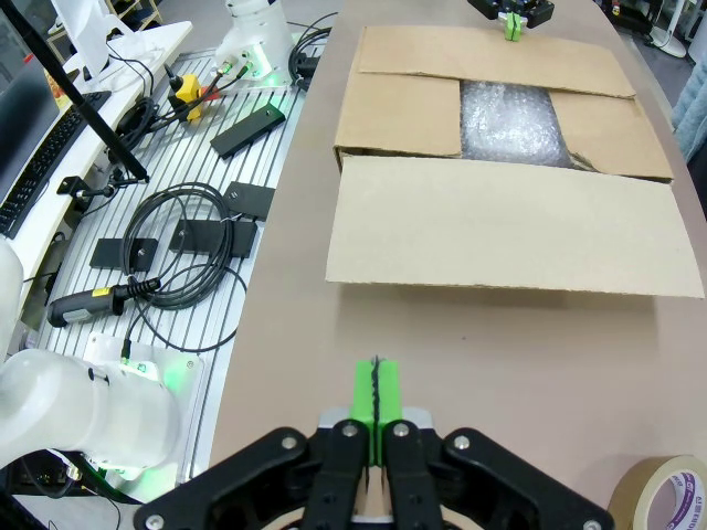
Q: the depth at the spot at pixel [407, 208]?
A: 12.7 in.
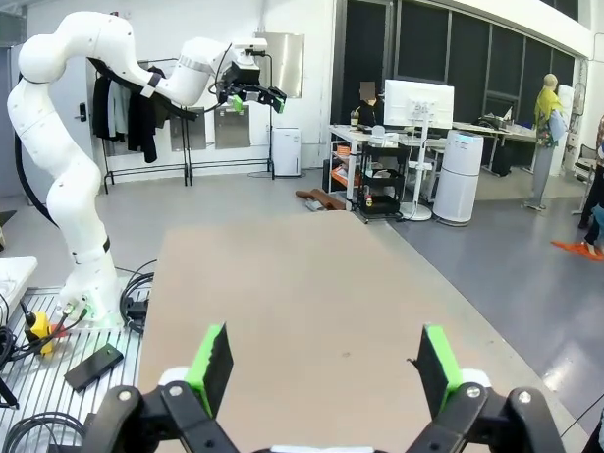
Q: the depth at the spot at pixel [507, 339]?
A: 68.4 in.
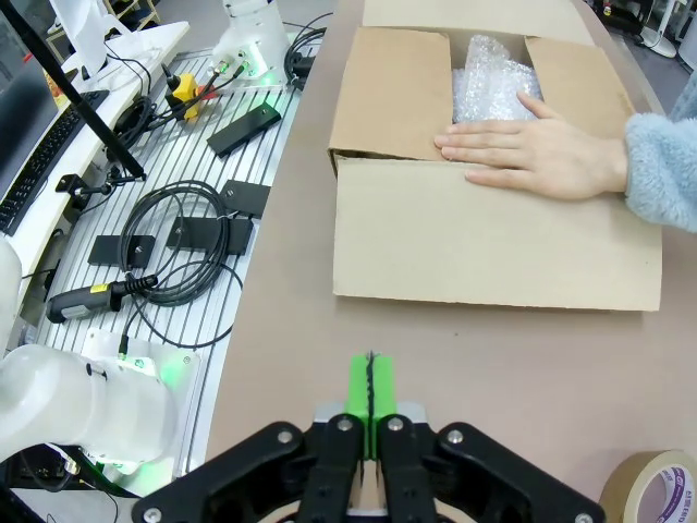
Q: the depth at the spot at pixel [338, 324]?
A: 15.4 in.
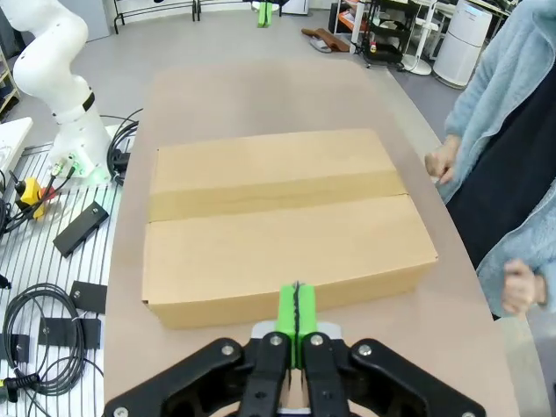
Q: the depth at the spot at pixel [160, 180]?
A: 16.1 in.
